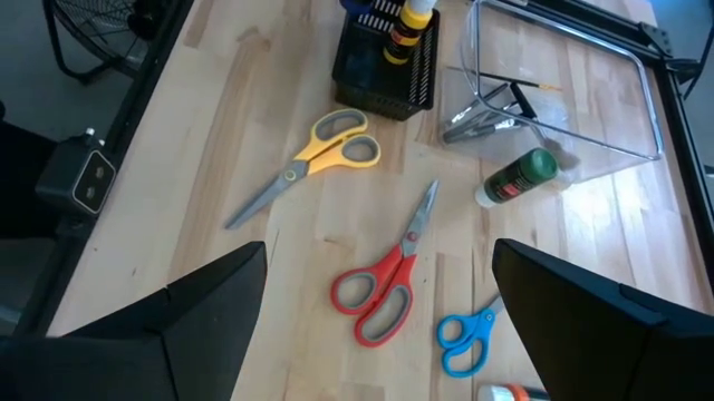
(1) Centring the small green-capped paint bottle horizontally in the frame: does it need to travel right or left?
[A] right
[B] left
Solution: [B] left
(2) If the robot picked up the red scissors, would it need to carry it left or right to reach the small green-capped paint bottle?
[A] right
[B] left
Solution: [A] right
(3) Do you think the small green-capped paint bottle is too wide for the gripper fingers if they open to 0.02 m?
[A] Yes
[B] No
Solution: [A] Yes
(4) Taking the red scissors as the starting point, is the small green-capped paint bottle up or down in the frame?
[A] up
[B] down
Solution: [A] up
